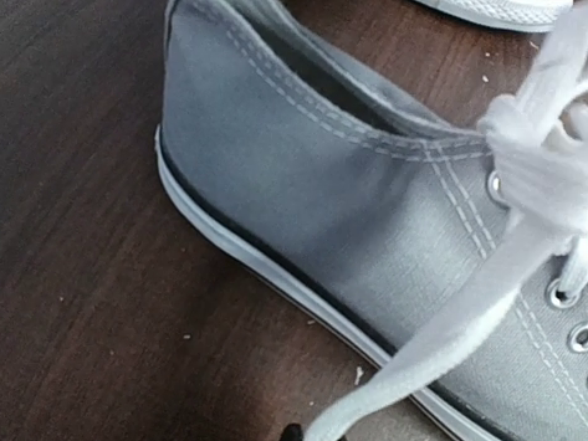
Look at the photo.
Measured from the camera, the spot at (581,164) is 6.1 centimetres away.
From the lens, the spot at (492,188) is about 8.9 centimetres away.
Weighing the spot at (40,185) against the spot at (393,273) for camera distance, the nearer is the spot at (393,273).
